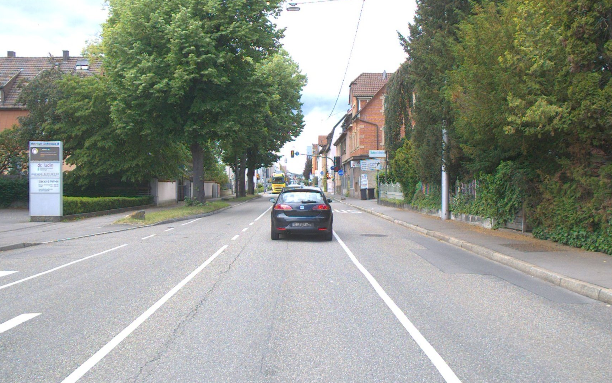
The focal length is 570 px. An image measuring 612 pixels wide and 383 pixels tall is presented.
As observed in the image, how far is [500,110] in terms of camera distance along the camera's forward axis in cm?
1202

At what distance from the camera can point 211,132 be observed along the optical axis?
34.5m

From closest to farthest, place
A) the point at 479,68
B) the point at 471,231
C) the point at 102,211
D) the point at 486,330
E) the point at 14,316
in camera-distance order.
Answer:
the point at 486,330, the point at 14,316, the point at 479,68, the point at 471,231, the point at 102,211

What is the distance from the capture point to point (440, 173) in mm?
23635

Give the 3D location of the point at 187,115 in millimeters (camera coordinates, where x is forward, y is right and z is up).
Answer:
(34181, -7072, 4345)

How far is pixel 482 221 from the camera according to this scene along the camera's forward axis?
19.1 meters

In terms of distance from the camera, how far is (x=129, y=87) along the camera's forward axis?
2987 centimetres

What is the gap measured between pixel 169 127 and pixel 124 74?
3.68 meters

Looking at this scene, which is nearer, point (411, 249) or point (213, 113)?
point (411, 249)

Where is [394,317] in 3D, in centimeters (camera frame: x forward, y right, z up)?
(679, 104, -142)

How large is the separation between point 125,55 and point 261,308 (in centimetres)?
2651

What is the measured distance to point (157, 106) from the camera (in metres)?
36.0

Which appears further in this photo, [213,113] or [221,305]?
[213,113]

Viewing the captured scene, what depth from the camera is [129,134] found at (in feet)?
107

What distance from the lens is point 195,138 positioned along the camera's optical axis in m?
32.6

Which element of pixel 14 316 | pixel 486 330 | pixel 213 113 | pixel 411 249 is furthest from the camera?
pixel 213 113

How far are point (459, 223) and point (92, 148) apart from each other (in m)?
25.6

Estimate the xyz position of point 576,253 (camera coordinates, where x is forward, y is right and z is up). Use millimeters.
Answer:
(11569, 5418, -1177)

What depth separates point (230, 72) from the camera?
33160mm

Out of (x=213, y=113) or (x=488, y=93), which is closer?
(x=488, y=93)

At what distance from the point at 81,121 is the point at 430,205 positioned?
23.5m

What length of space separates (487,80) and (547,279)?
4269 mm

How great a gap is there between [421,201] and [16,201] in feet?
90.4
